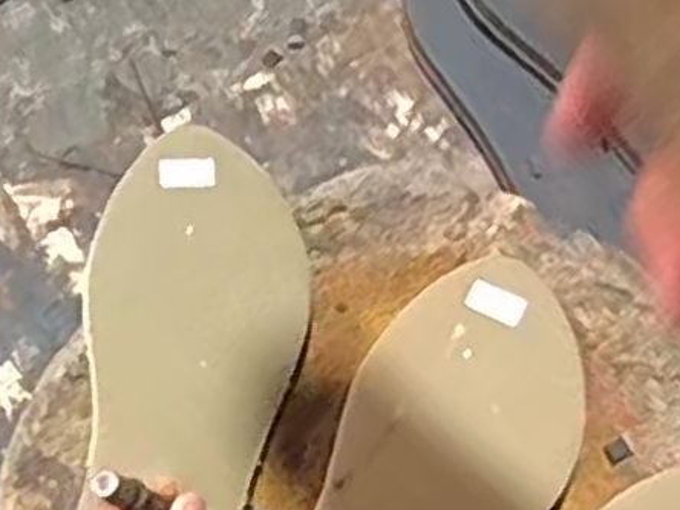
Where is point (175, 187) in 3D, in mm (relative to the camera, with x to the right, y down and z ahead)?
(-74, -30, 500)

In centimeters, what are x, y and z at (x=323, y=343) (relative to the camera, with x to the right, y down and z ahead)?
(-0.7, 4.0, 50.2)

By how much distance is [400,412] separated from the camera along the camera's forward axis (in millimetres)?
481

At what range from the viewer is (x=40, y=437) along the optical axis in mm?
478

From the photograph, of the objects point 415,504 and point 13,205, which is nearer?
point 415,504

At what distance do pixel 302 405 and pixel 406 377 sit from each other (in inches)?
1.89

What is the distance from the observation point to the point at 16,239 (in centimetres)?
59.1

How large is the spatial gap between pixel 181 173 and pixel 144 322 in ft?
0.229

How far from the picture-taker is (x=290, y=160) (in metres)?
0.616

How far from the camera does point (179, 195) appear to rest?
50.0cm

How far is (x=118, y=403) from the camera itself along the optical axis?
0.468 metres

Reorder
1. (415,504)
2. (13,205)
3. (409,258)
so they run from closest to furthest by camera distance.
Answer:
(415,504) → (409,258) → (13,205)

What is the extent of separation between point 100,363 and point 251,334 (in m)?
0.067

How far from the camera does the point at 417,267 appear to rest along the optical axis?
51.8 cm

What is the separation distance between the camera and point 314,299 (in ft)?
1.655

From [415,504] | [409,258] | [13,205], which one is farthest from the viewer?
[13,205]

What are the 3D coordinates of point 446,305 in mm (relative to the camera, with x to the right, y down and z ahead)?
(47, 23, 497)

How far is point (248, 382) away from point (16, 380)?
0.150m

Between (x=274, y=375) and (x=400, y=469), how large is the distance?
0.226 feet

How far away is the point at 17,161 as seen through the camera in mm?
615

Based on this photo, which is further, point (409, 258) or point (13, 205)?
point (13, 205)

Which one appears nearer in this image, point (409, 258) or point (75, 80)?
point (409, 258)

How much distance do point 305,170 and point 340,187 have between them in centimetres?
9.1
